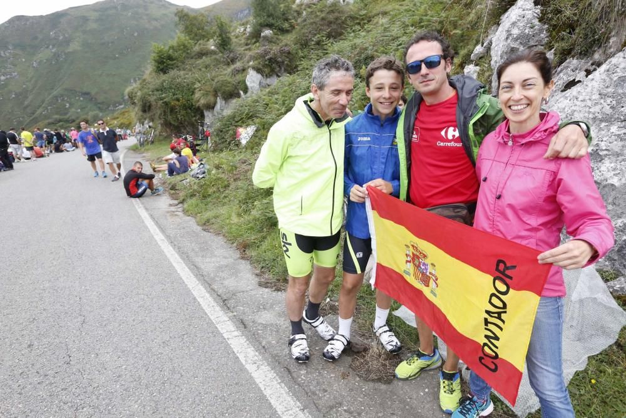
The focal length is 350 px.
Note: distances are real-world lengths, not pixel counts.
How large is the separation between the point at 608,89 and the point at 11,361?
6158 millimetres

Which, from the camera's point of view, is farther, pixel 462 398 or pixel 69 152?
pixel 69 152

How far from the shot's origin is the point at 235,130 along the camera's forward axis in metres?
14.5

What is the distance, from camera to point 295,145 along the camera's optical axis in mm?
2846

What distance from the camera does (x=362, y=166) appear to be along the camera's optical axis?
2.89m

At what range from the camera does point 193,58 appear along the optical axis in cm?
3005

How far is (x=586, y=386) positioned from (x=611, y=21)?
3598mm

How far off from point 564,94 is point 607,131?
2.38 ft

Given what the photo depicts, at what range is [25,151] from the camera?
2048cm

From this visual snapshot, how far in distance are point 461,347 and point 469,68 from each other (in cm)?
512

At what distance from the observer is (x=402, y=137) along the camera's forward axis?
8.48ft

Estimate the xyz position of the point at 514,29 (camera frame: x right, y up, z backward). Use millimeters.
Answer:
(2763, 2458, -4738)

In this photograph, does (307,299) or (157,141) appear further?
(157,141)

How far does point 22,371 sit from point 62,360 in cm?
31

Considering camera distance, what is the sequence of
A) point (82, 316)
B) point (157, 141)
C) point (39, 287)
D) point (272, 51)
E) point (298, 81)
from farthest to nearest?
point (157, 141)
point (272, 51)
point (298, 81)
point (39, 287)
point (82, 316)

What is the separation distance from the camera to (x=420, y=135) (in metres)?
2.51

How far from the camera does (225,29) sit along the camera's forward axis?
26828 millimetres

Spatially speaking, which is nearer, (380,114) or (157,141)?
(380,114)

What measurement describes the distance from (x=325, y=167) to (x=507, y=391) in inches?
75.6

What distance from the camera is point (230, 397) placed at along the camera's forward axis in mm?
2803

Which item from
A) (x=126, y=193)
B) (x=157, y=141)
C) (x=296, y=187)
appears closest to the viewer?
(x=296, y=187)

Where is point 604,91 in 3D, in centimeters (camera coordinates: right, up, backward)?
(273, 109, -323)

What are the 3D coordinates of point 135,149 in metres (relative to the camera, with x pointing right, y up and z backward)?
(-12.83, 4.30, -24.95)
